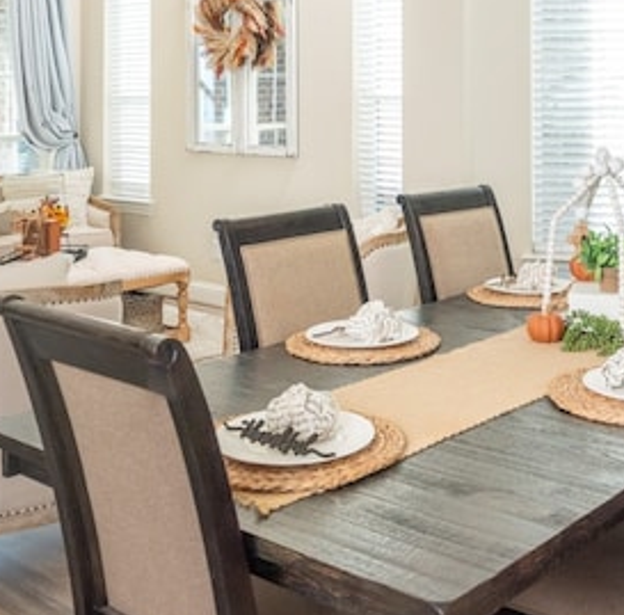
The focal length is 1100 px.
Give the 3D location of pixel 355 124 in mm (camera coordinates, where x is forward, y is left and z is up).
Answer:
(6664, -272, 1104)

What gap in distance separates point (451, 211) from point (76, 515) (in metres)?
2.27

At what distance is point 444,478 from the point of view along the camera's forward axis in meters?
1.83

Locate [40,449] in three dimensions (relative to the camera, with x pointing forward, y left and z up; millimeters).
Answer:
(1984, 470, -249)

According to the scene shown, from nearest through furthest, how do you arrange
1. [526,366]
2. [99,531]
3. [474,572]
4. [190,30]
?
1. [474,572]
2. [99,531]
3. [526,366]
4. [190,30]

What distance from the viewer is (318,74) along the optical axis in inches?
271

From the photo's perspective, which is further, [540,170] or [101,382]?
[540,170]

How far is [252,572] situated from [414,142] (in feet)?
13.0

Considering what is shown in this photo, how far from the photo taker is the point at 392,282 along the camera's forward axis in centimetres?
461

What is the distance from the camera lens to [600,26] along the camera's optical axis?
496 centimetres

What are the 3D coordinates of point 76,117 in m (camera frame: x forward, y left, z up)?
(8.89, 1.81, 1.48)

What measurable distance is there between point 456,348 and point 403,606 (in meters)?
1.40

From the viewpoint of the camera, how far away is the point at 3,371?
3266 millimetres

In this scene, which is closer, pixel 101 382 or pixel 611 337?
pixel 101 382

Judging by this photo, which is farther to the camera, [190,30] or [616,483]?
[190,30]

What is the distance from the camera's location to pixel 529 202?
519cm

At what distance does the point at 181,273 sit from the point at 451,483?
16.9ft

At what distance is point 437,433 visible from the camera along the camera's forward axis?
6.78ft

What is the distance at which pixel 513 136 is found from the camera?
5.19 meters

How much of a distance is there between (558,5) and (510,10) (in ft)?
0.74

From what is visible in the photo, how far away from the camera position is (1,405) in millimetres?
3265

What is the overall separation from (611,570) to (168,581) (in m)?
0.90

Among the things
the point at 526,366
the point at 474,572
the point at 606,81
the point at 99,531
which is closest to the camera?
the point at 474,572
